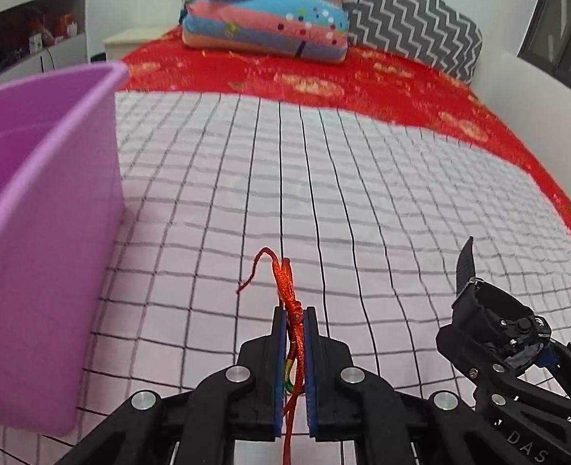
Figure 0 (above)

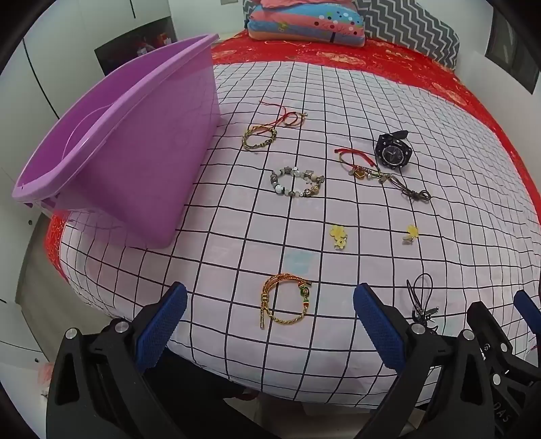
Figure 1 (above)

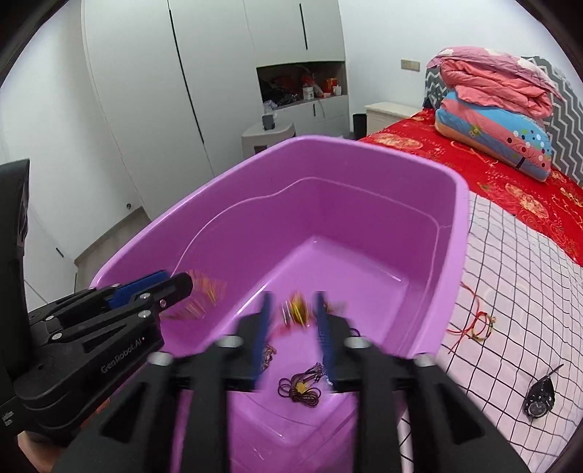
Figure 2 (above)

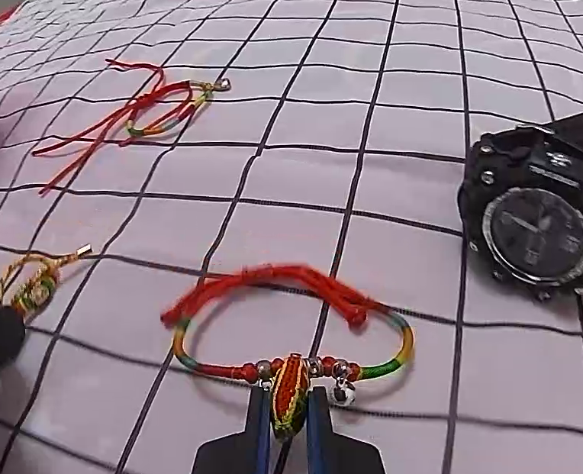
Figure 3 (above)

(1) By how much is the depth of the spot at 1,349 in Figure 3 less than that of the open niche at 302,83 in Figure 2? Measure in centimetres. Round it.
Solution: 162 centimeters
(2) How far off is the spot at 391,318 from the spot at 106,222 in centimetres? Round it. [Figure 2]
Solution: About 215 centimeters
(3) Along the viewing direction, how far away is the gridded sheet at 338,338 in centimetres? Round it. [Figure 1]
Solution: About 20 centimeters
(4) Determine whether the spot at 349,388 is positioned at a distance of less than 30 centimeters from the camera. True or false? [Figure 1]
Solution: True
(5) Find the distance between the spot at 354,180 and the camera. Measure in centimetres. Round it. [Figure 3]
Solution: About 20 centimeters
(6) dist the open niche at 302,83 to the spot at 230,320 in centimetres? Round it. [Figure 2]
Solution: About 226 centimeters
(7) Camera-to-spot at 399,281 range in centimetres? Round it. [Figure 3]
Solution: About 16 centimeters
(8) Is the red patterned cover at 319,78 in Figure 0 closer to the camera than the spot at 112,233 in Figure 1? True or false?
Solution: False
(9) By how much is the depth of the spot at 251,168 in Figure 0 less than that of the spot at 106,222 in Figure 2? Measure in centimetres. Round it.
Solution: 98 centimeters
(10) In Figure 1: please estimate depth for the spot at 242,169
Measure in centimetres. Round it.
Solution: About 31 centimeters
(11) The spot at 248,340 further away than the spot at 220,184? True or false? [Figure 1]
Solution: False
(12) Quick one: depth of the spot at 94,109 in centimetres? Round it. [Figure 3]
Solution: About 27 centimeters
